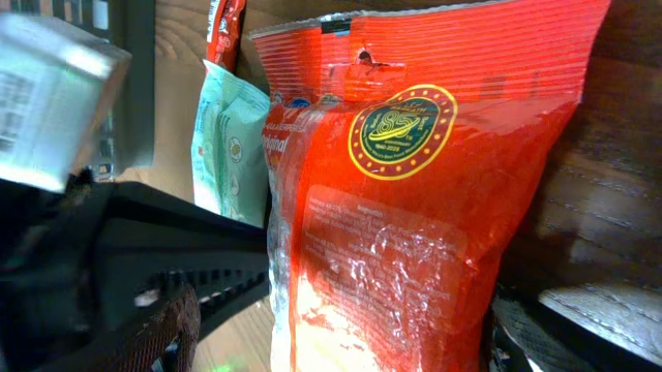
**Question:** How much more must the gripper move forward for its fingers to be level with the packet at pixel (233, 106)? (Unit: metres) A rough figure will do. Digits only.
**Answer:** 0.10

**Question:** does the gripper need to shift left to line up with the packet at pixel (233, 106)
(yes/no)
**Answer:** yes

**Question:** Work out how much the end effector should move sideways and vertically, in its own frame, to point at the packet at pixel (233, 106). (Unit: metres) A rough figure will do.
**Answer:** left by 0.05 / up by 0.04

